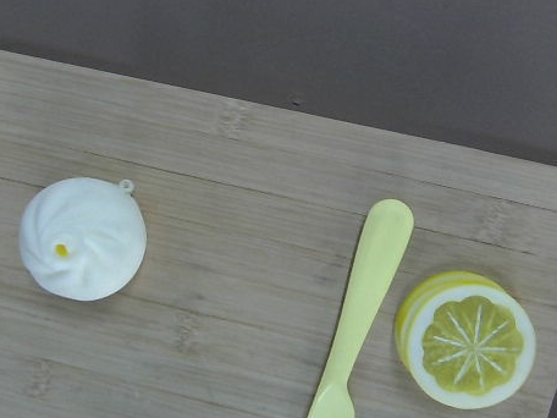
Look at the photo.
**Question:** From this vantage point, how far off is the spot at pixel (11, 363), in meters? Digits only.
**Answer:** 0.302

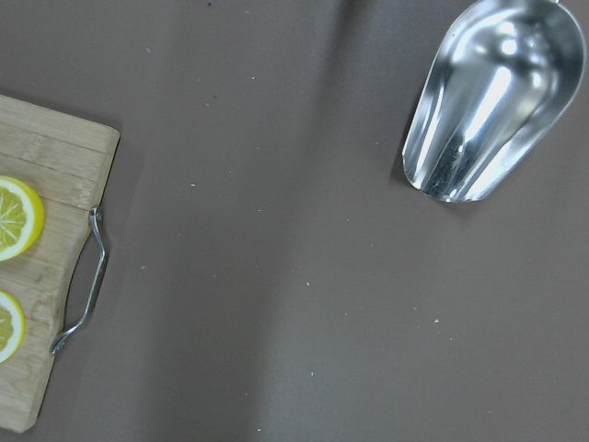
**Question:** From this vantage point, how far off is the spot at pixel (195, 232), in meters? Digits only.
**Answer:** 0.335

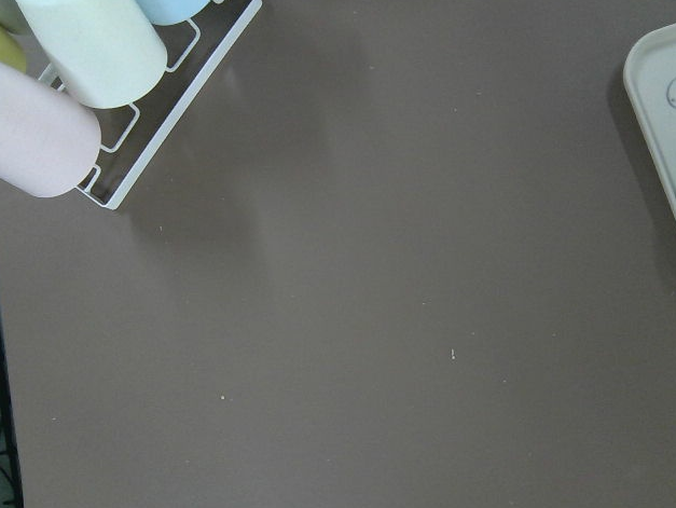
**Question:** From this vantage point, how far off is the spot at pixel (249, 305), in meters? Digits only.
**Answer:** 0.408

